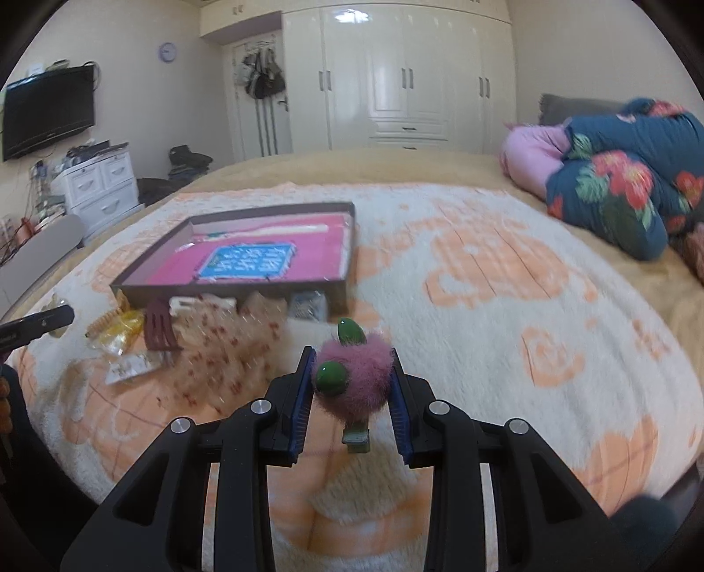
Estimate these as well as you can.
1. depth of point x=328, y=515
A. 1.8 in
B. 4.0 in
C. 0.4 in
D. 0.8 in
B
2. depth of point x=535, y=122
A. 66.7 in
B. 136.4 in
A
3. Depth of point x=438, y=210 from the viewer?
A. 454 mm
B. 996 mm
A
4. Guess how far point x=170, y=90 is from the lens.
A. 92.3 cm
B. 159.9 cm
B
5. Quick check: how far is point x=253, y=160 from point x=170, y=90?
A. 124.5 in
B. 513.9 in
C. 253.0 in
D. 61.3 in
D
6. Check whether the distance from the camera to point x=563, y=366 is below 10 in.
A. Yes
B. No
A
